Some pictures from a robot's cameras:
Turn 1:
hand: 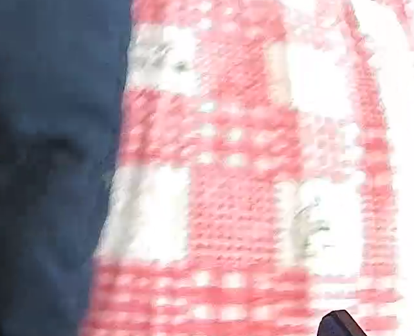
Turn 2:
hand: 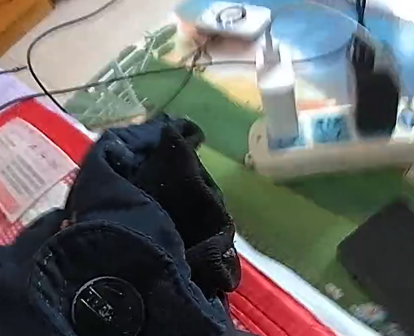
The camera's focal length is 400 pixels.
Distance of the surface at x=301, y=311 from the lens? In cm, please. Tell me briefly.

The surface at x=301, y=311 sits 16.9 cm from the camera.

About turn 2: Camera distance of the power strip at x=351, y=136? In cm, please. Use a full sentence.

The estimated depth of the power strip at x=351, y=136 from the camera is 30.0 cm.

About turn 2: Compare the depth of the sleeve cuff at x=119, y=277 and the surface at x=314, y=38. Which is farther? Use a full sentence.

Of the sleeve cuff at x=119, y=277 and the surface at x=314, y=38, the one with the larger depth is the surface at x=314, y=38.

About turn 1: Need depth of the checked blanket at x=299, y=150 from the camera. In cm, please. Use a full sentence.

The z-distance from the camera to the checked blanket at x=299, y=150 is 20.4 cm.

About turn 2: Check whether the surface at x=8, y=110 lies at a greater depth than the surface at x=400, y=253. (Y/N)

Y

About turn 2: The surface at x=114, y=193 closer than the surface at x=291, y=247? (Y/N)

Y

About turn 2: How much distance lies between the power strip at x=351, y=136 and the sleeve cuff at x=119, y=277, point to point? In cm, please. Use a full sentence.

A string stretched from the power strip at x=351, y=136 to the sleeve cuff at x=119, y=277 would measure 25.7 cm.

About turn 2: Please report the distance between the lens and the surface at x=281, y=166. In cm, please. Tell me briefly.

The depth of the surface at x=281, y=166 is 31.0 cm.

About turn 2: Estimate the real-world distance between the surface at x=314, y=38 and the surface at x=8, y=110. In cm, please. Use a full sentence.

The real-world distance between the surface at x=314, y=38 and the surface at x=8, y=110 is approximately 33.6 cm.

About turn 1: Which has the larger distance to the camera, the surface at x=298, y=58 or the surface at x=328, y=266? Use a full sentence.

From the camera's viewpoint, the farther of the surface at x=298, y=58 and the surface at x=328, y=266 is the surface at x=298, y=58.

